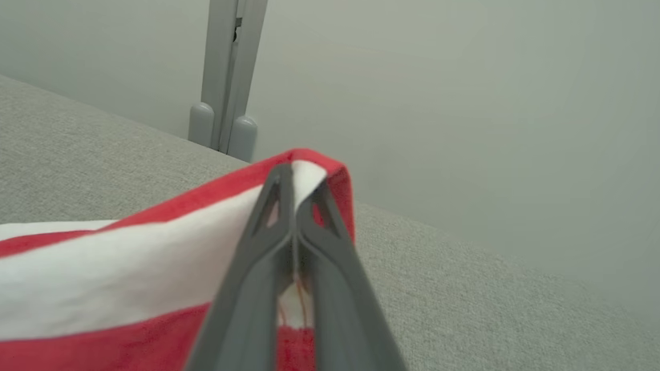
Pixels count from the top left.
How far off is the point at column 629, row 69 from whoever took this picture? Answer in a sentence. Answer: The distance from the camera to the point at column 629, row 69 comes out to 19.9 inches.
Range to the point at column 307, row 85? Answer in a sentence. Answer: The point at column 307, row 85 is at a depth of 22.5 inches.
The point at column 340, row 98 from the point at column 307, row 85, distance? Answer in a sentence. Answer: The point at column 307, row 85 lies at a distance from the point at column 340, row 98 of about 2.0 inches.
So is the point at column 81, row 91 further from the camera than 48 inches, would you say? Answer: No
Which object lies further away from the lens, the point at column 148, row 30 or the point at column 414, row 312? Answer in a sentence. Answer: Looking at the point at column 148, row 30 and the point at column 414, row 312, the one further back is the point at column 148, row 30.
